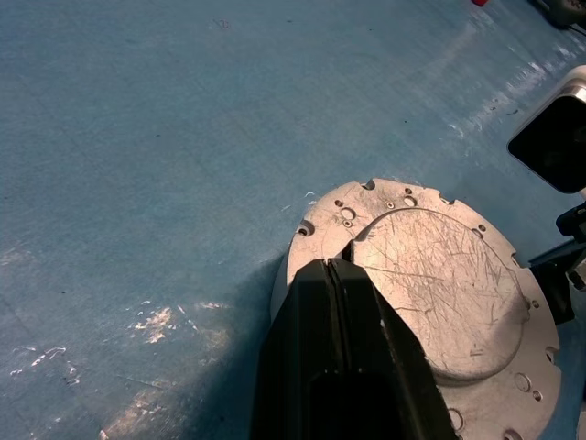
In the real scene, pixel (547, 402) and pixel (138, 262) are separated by 13.9 cm, point to point.
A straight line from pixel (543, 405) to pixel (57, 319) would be 14.8 cm long.
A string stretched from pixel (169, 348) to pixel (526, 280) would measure 12.5 cm.
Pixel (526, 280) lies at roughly 12.7 cm from the camera.
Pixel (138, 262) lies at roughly 13.2 cm from the camera.
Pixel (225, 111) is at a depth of 19.1 cm.
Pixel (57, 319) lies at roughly 11.2 cm from the camera.
